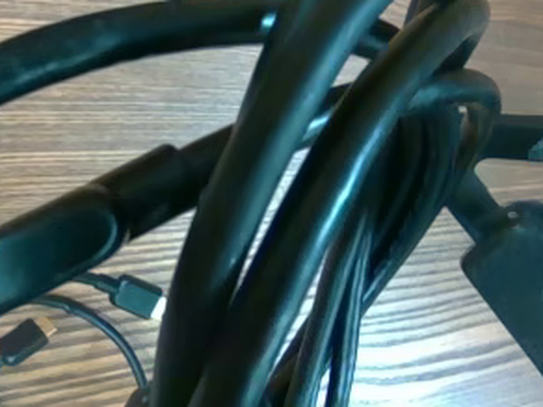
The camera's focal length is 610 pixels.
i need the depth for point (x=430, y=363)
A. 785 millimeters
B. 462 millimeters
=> B.
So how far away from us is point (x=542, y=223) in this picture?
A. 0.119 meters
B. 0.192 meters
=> A.
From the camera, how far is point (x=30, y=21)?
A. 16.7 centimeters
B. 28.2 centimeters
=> B.
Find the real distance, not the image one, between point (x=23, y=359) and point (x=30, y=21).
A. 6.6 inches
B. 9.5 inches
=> A.
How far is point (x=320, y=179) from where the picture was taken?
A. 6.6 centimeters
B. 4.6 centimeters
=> A.
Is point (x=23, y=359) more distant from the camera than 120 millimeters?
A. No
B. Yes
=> B.
